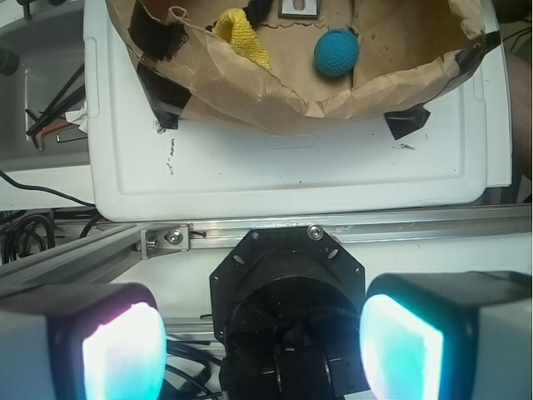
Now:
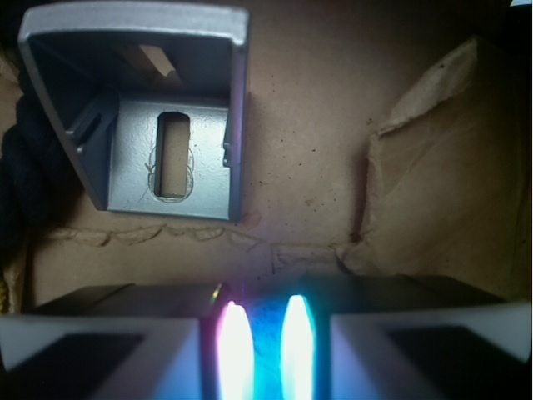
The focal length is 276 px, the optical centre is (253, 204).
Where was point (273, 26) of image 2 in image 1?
out of view
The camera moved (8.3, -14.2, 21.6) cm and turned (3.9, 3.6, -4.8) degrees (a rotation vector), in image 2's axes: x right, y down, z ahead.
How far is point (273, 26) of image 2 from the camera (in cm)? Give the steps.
Match in image 1: out of view, so can't triangulate
Depth by eye ~ 8.4 cm
